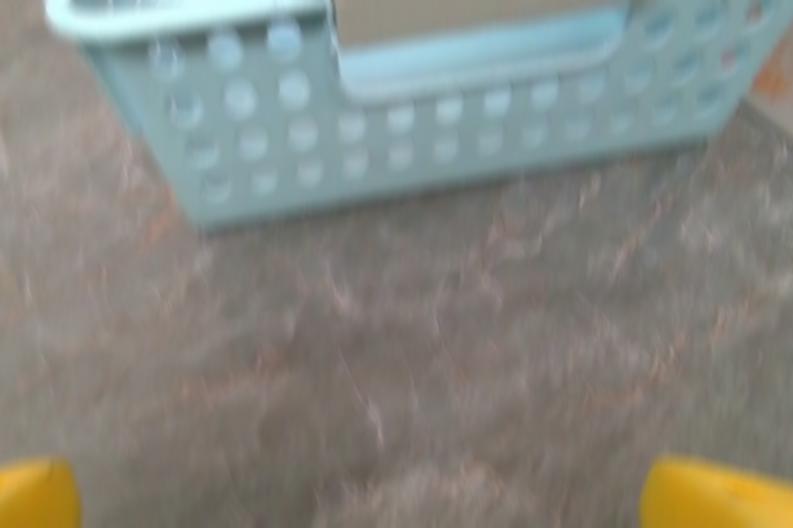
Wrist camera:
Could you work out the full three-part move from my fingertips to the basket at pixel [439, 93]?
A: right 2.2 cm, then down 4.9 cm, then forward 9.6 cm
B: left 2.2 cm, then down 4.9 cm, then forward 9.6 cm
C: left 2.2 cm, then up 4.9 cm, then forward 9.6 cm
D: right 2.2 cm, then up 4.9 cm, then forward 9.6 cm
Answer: D
